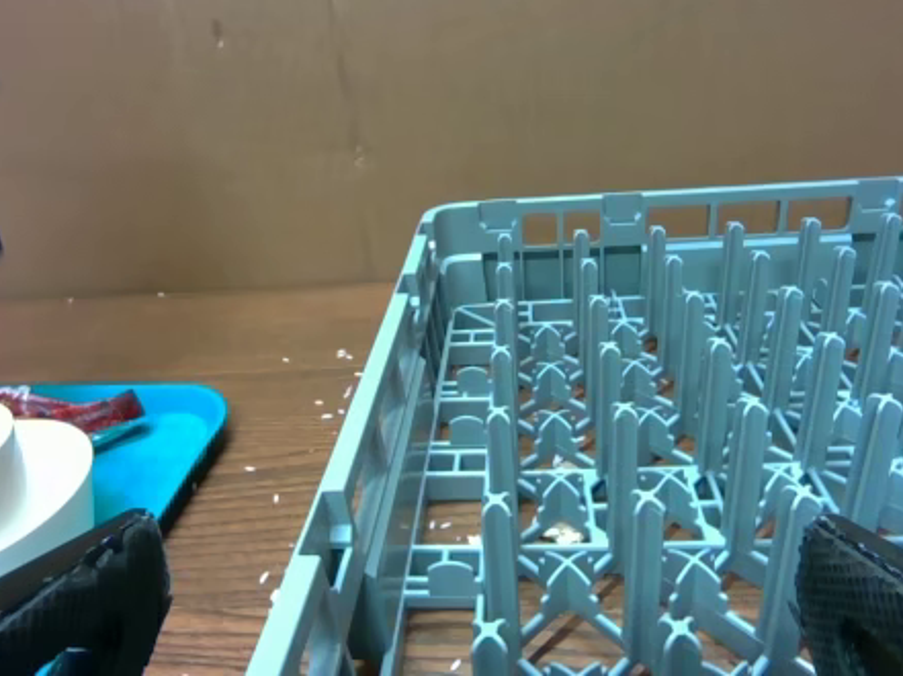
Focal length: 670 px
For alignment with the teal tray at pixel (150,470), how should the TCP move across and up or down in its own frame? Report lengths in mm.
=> 203 millimetres to the left, 189 millimetres down
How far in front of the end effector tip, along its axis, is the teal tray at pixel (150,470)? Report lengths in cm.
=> 25.2 centimetres
